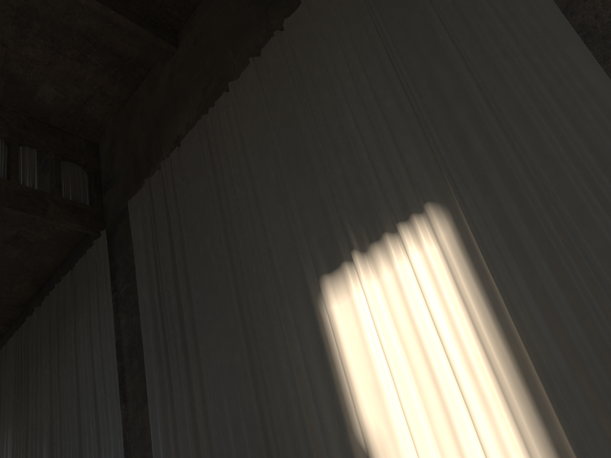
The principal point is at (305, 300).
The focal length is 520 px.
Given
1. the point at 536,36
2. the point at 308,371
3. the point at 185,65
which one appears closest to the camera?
the point at 536,36

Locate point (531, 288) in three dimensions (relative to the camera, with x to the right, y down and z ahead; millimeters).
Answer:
(2023, -103, 4686)

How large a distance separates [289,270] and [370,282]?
4.46 feet

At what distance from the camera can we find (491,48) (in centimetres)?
538

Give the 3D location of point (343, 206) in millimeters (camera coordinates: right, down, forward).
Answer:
(465, -1152, 6432)

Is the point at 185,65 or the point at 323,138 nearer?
the point at 323,138

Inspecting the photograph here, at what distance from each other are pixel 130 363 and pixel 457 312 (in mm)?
6739

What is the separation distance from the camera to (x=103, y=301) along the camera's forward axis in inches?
420

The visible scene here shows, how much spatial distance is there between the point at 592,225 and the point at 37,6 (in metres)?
10.3

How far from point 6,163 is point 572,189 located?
10999 millimetres

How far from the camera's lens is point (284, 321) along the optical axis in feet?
22.3

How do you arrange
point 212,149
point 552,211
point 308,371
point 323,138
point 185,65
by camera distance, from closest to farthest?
point 552,211
point 308,371
point 323,138
point 212,149
point 185,65

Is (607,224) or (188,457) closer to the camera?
(607,224)

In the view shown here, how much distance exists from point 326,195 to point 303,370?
224cm

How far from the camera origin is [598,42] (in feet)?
15.8

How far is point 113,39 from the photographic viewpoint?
1062 centimetres

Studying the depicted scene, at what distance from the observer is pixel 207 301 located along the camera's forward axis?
8125mm

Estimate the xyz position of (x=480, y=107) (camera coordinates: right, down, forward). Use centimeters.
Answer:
(179, -196, 535)

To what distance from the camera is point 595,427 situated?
4.14 meters

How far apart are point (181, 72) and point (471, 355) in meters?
8.49

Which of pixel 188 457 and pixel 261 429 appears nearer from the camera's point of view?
pixel 261 429

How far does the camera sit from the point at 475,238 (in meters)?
5.06

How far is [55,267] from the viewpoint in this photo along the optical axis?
517 inches
